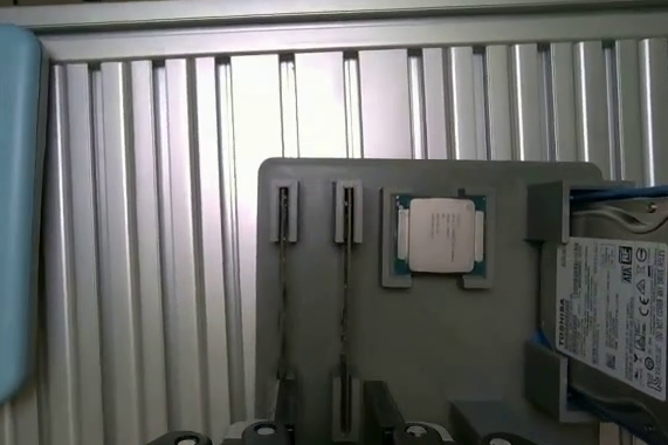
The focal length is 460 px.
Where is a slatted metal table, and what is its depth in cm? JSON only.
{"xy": [179, 261], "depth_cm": 28.6}
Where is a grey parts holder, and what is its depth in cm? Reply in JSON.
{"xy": [391, 331], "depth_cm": 27.5}
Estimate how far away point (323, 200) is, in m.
0.28
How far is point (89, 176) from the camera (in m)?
0.29
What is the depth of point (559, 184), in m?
0.24
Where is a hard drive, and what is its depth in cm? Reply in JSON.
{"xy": [618, 310], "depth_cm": 20.2}
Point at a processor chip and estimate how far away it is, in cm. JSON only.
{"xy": [443, 235], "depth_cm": 26.2}
